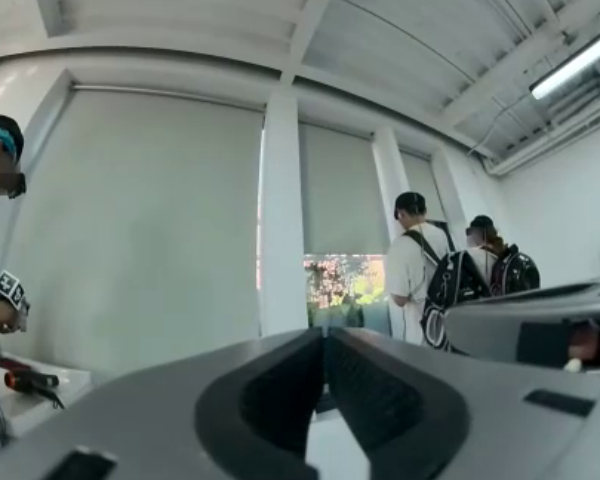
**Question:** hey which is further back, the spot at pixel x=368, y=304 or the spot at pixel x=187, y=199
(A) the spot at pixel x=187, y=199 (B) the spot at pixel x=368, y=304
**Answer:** (B)

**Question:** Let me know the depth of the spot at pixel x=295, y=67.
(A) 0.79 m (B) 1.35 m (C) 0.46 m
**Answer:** (B)

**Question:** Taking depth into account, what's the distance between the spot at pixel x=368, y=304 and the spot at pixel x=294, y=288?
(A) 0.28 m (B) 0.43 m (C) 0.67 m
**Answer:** (C)

